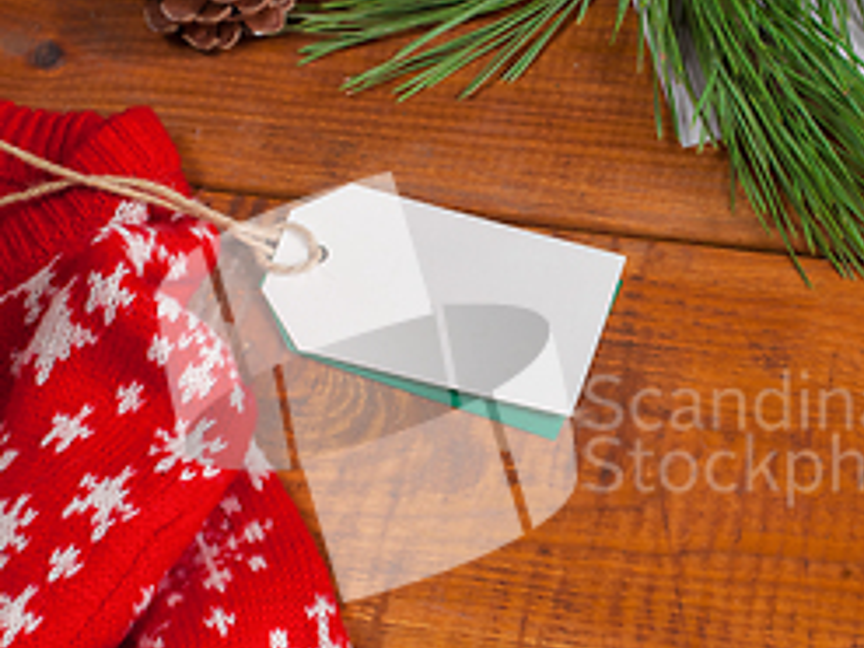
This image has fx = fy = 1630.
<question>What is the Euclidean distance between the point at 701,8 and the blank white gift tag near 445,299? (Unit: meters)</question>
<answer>Approximately 0.097 meters.</answer>
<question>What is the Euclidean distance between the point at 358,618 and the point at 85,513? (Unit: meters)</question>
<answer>Approximately 0.070 meters.</answer>
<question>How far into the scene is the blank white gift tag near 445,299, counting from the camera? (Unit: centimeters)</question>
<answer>Depth: 40.5 centimeters.</answer>
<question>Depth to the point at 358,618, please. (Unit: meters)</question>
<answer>That's 0.399 meters.</answer>
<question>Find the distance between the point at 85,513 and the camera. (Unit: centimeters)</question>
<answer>38.4 centimeters from the camera.</answer>
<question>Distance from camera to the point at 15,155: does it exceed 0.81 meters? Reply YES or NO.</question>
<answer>NO</answer>
